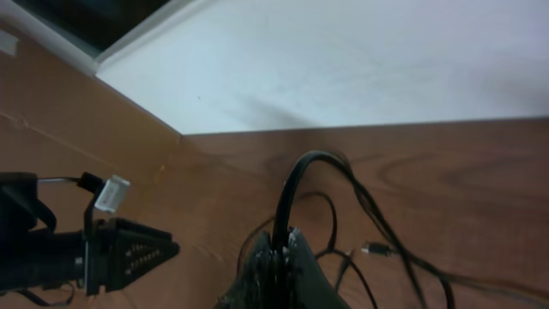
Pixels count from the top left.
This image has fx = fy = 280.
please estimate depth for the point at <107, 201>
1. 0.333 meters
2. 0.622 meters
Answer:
1
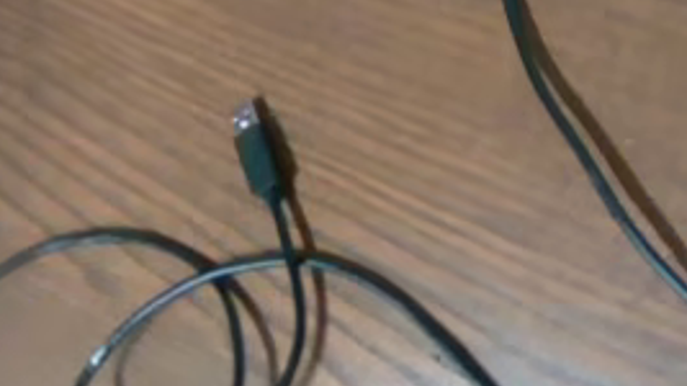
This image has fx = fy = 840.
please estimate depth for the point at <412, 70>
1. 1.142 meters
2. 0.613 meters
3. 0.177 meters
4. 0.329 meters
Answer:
4
